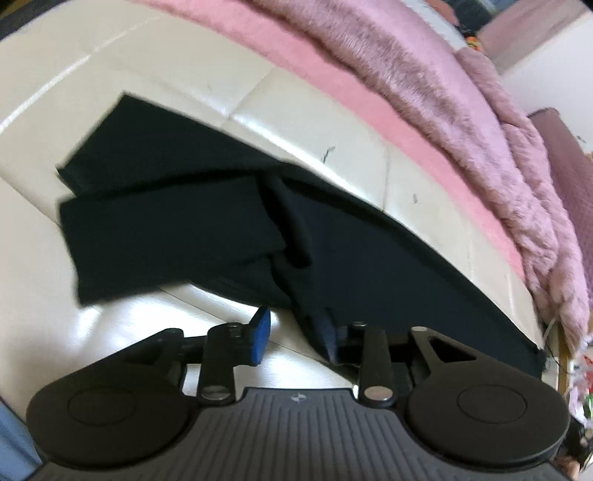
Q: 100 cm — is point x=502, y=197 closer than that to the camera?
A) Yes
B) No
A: A
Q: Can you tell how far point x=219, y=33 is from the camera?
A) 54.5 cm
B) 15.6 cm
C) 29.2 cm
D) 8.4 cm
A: C
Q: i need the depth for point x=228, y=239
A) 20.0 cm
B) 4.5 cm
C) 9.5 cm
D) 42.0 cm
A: A
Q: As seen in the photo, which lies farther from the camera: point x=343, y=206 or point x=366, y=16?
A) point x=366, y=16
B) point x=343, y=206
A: A
